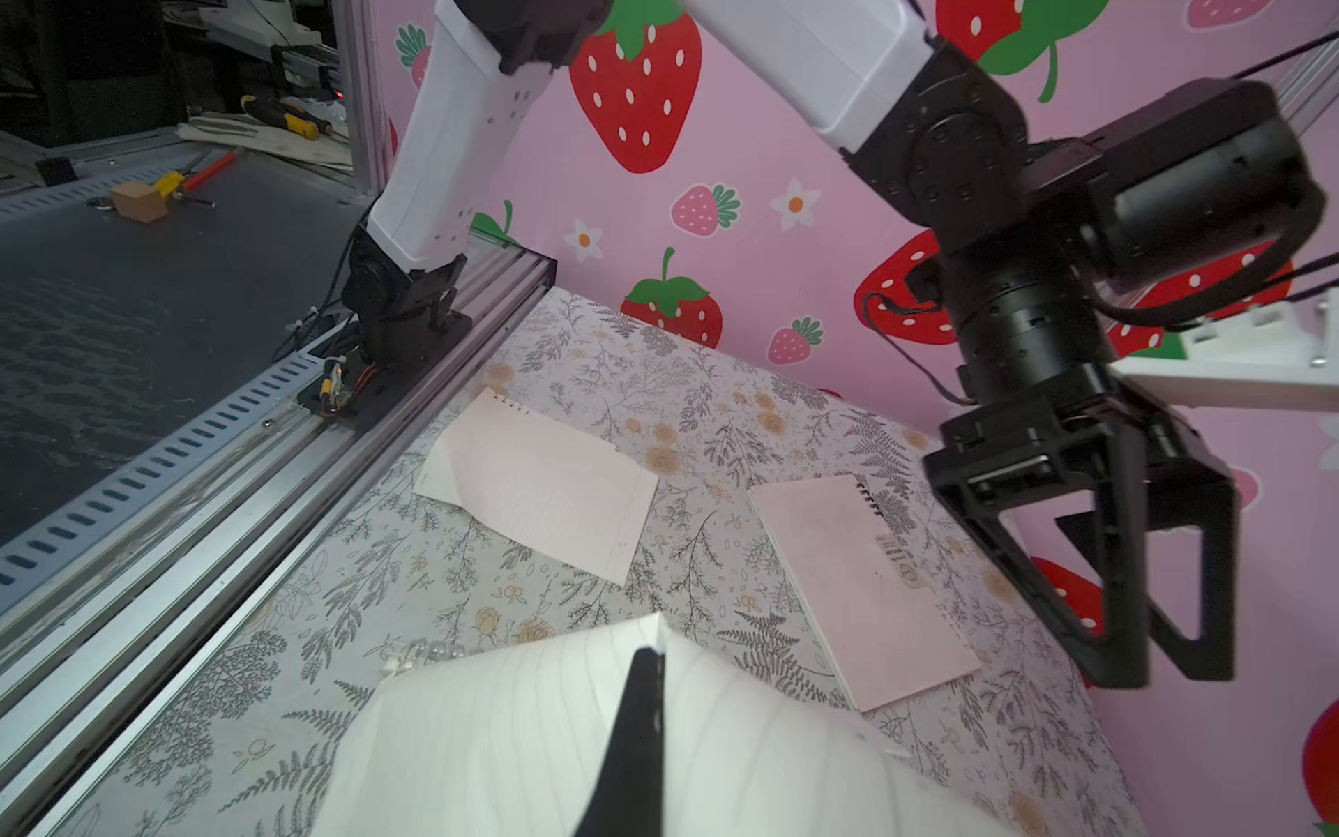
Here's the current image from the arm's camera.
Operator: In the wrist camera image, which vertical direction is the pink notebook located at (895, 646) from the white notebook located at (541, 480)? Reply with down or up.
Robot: down
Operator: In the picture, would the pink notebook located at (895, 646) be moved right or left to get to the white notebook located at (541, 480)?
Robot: left
